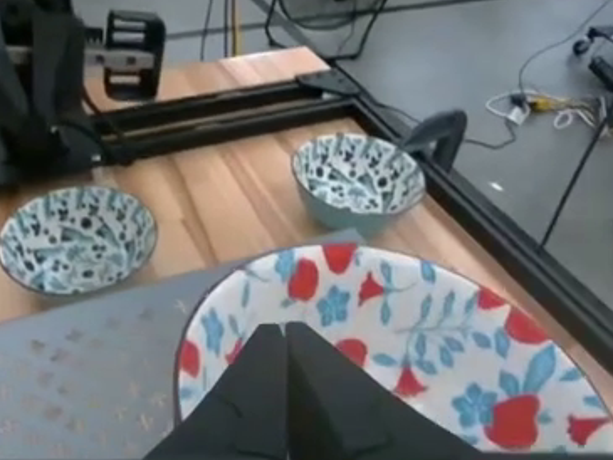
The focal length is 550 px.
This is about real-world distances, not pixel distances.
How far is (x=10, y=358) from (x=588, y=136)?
262.0 cm

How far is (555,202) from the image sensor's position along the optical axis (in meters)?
2.090

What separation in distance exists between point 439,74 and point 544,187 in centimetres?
84.4

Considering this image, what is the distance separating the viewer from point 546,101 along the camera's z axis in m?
2.589

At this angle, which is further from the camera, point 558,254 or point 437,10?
point 437,10

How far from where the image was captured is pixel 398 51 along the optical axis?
9.309 ft

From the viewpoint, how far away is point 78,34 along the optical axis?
0.305 metres

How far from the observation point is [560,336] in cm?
47.1

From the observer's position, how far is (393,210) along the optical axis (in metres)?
0.514

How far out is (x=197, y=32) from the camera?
272.0 cm

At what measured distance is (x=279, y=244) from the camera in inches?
19.64

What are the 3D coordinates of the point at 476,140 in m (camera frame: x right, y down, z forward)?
(0.670, -0.359, 2.328)

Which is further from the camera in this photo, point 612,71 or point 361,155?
point 612,71

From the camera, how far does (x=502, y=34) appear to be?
3.129m

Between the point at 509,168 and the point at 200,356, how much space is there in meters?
2.220

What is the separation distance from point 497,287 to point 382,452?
46.8 centimetres

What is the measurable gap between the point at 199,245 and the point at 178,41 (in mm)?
2415

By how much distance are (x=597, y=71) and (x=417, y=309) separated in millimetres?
3094

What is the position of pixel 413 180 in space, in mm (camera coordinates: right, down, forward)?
(94, -44, 514)

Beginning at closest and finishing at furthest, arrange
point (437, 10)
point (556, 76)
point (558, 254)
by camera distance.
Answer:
point (558, 254) → point (556, 76) → point (437, 10)

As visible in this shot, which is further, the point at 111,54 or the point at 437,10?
the point at 437,10

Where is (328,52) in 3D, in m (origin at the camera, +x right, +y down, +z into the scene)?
(0.092, -0.854, 2.708)

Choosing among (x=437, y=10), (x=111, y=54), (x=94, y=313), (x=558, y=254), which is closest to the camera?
(x=94, y=313)
